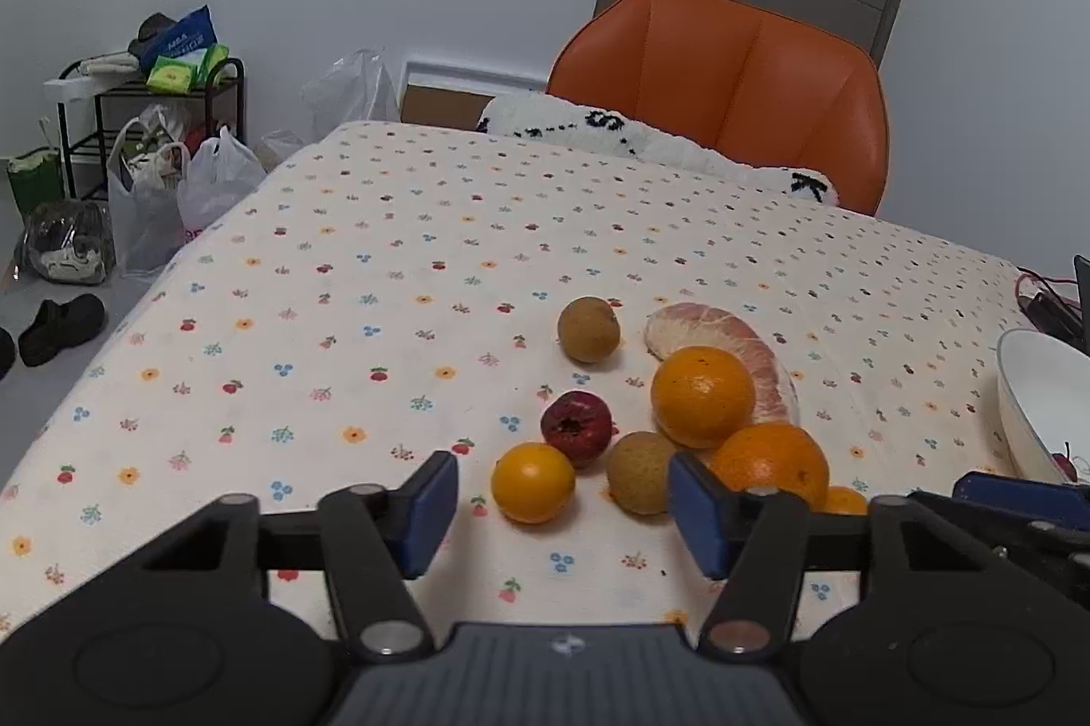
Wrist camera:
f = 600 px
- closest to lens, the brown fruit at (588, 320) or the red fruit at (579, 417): red fruit
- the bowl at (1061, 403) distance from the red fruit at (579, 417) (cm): 33
